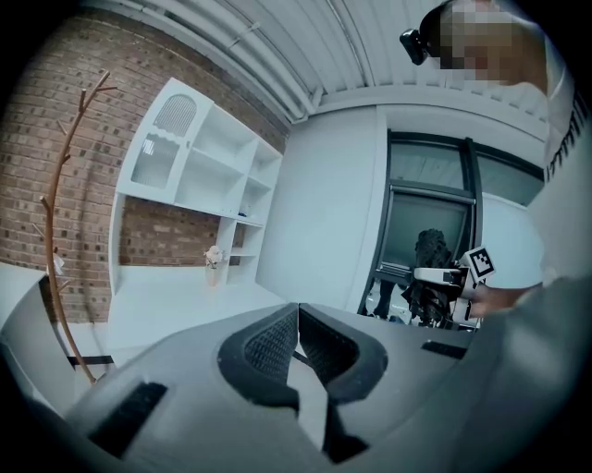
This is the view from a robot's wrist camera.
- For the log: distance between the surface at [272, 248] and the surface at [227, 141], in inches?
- 42.9in
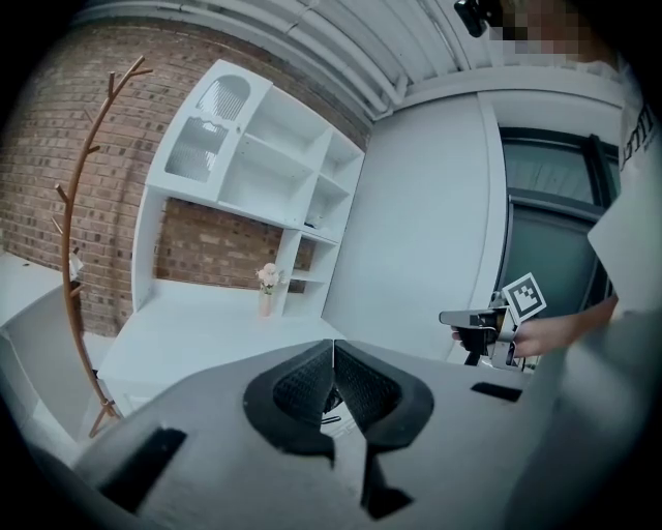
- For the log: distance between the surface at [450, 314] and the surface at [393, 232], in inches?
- 34.1in
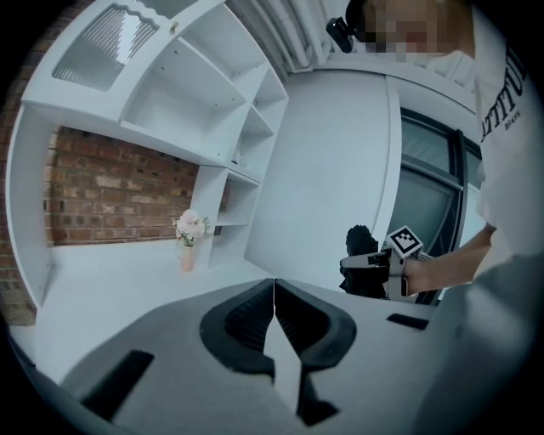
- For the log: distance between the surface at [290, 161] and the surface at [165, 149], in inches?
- 34.0in
